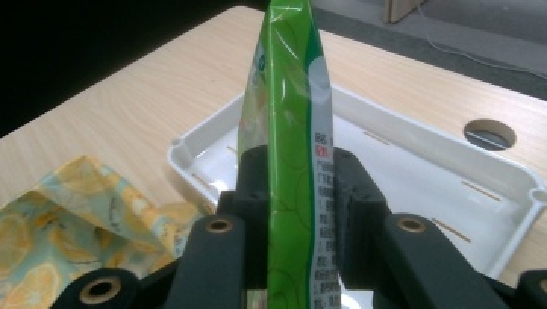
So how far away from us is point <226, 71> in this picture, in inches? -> ~20.9 in
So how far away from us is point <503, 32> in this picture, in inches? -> ~65.7 in
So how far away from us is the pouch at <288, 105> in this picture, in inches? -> ~3.3 in
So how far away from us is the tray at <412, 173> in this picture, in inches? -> ~13.7 in
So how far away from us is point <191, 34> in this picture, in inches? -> ~25.2 in
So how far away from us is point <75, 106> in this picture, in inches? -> ~21.0 in
